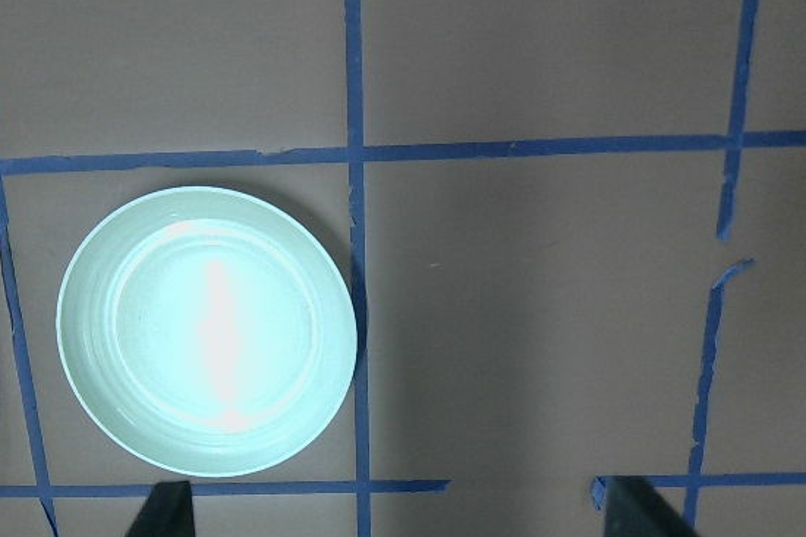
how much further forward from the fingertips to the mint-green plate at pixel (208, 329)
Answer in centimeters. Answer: 31.0cm
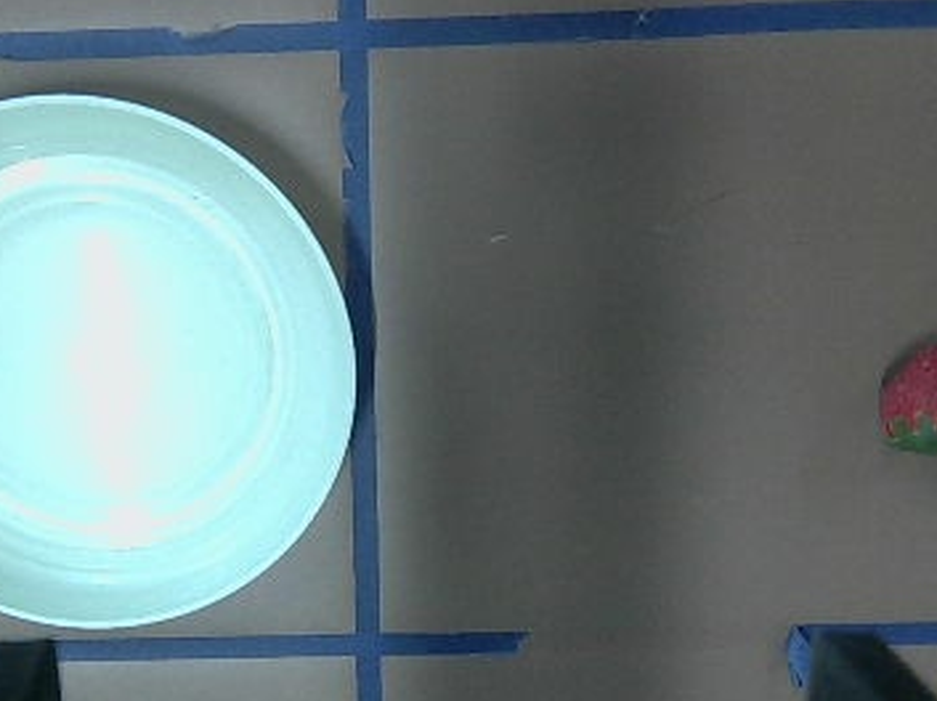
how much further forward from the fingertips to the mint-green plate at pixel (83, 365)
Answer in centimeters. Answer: 30.4cm
